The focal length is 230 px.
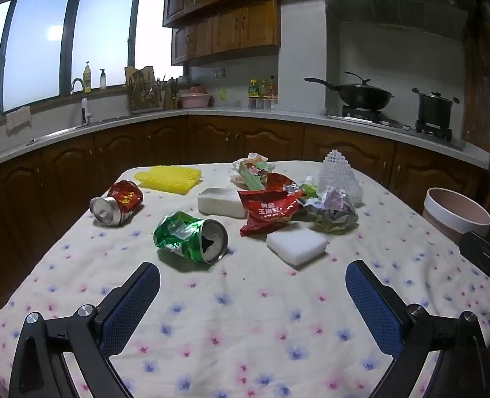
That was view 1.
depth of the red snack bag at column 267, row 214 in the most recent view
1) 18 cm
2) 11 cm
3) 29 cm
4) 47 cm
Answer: 3)
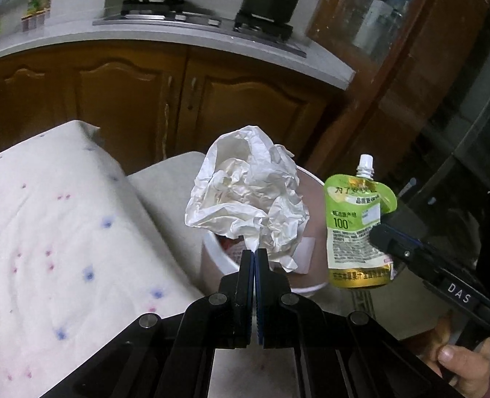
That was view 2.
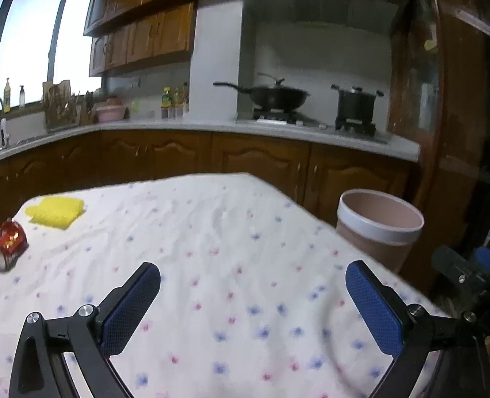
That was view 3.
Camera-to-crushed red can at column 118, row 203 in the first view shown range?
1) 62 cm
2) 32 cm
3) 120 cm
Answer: 2)
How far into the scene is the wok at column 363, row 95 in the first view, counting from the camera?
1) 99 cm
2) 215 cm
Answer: 1)
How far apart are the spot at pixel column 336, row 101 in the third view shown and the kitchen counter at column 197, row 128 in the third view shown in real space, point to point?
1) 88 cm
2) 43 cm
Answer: 1)
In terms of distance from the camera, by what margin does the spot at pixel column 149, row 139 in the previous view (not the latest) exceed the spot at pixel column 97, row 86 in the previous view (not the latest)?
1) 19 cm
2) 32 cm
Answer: 1)
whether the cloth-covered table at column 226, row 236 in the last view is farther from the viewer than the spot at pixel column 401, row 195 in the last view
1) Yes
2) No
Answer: 2)
